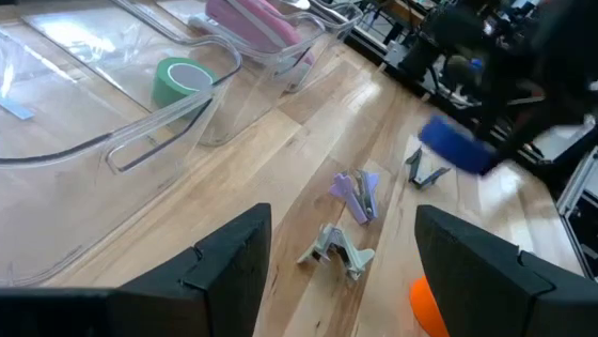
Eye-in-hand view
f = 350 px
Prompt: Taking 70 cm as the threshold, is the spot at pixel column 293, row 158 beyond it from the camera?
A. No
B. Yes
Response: A

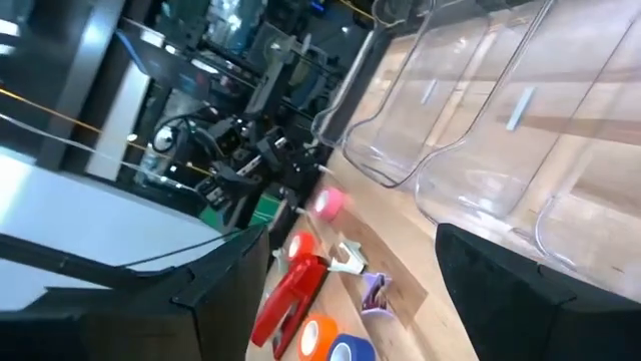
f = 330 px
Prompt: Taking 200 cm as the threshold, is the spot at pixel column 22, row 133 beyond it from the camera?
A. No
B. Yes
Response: B

